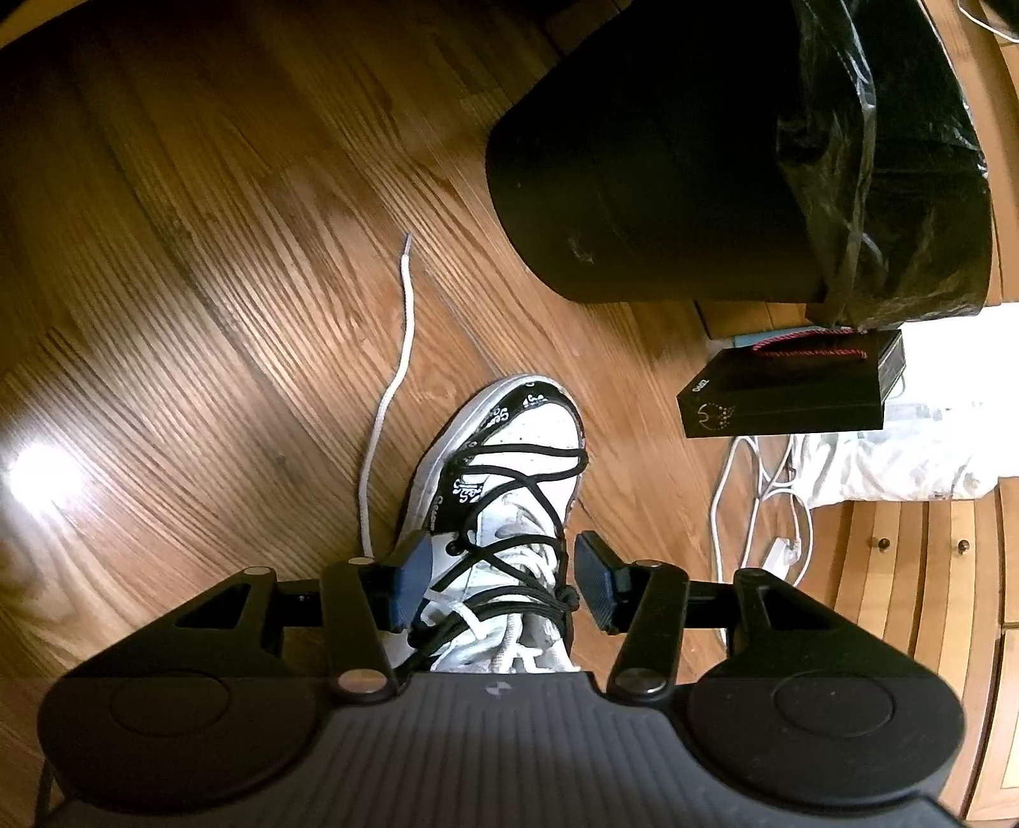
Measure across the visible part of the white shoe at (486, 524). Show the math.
Actual size ~ 8.8 cm
Edges: (403, 521), (563, 527)
Size in the image = sqrt((563 - 403)**2 + (527 - 521)**2) = 160 px
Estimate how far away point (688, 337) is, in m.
0.536
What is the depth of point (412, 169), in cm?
28.4
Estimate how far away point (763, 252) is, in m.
0.219
